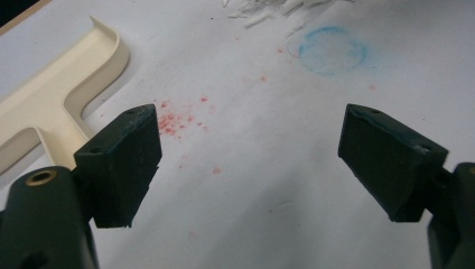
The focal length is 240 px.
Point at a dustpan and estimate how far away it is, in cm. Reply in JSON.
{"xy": [50, 107], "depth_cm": 21.7}
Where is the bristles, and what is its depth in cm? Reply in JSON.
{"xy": [258, 18], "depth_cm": 21.2}
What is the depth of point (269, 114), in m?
0.160
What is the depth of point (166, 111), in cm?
18.3
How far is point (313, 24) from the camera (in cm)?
19.3
